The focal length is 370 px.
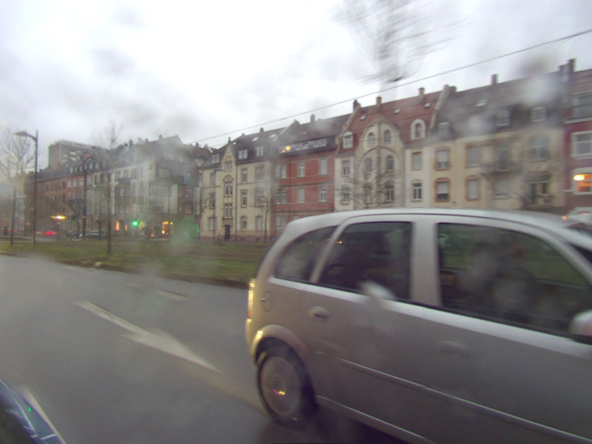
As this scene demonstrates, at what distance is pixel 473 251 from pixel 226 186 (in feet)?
196

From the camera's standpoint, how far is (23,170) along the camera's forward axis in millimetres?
24247

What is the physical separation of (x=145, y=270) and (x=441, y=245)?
11.1 m

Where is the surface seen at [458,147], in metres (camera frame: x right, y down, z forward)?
(16.63, -7.37, 36.97)

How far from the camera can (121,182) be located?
3129 inches

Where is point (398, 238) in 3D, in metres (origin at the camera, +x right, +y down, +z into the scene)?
(0.64, 0.10, 2.30)

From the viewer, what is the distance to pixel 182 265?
11.5 m

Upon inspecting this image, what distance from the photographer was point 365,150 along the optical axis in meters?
43.8

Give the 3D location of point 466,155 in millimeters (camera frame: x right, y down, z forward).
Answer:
(17195, -6477, 36471)

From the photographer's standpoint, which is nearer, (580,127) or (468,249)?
(468,249)

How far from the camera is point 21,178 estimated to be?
80.9 feet

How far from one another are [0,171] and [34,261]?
1272 cm

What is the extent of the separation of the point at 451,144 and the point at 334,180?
577 inches

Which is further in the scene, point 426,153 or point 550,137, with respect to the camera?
point 426,153

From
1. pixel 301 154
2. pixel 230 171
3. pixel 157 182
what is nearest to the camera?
pixel 301 154

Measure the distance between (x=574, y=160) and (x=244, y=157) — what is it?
1627 inches

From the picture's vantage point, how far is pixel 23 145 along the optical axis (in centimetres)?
2524

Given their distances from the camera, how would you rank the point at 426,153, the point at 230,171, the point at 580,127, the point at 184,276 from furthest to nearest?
the point at 230,171
the point at 426,153
the point at 580,127
the point at 184,276

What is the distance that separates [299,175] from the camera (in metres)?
50.3

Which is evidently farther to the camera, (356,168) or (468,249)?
(356,168)

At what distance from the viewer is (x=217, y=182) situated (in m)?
61.2

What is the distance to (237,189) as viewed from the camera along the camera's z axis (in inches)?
2287

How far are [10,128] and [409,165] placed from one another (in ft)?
115
